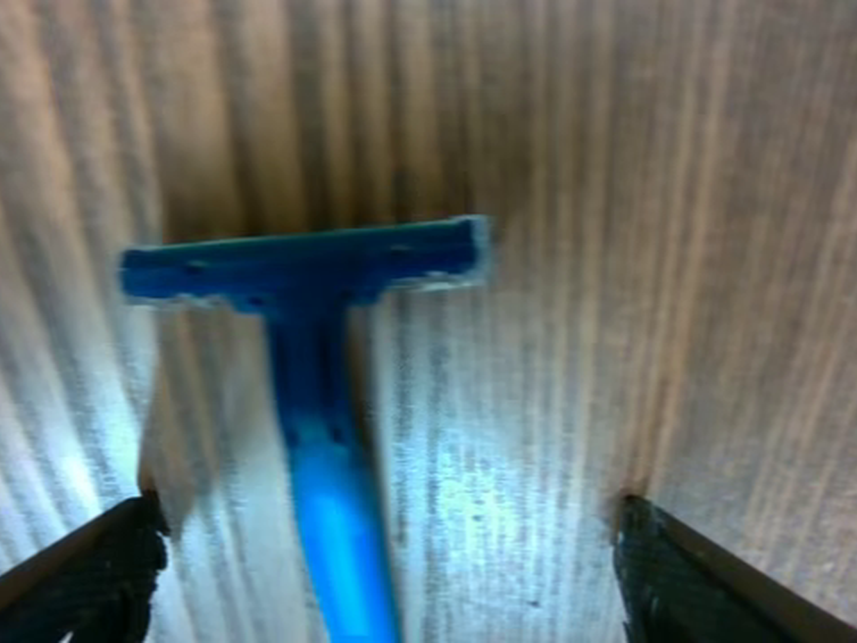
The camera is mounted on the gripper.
Input: Quick one: fingertip distance to the blue razor at [320, 411]? Round it.
Output: Roughly 4 cm.
